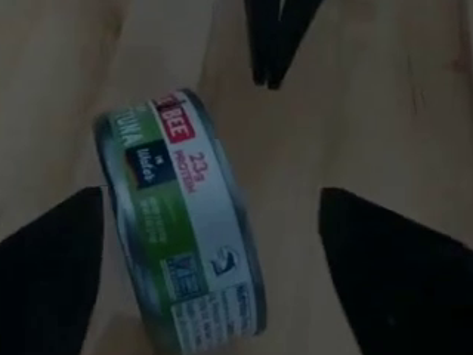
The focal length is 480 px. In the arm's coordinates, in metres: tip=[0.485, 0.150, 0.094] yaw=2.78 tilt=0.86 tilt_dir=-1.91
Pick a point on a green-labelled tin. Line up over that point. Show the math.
Green-labelled tin: pixel (185, 234)
Where the gripper would land: (212, 225)
Error right in the picture ~ -0.007 m
Error up in the picture ~ -0.002 m
Picture right, in the arm's axes = (cos(yaw), sin(yaw)) = (cos(2.78), sin(2.78)) = (-0.935, 0.354)
Picture up, in the arm's axes = (-sin(yaw), cos(yaw)) = (-0.354, -0.935)
Move = error right * picture right + error up * picture up = -0.007 * (-0.935, 0.354) + (-0.002) * (-0.354, -0.935) = (0.007, -0.001) m
Target = tip + move = (0.485, 0.150) + (0.007, -0.001) = (0.492, 0.149) m
Distance to move = sqrt(0.007**2 + (-0.001)**2) = 0.007 m
Lined up before moving (within 0.02 m)? 0.007 < 0.02, so yes
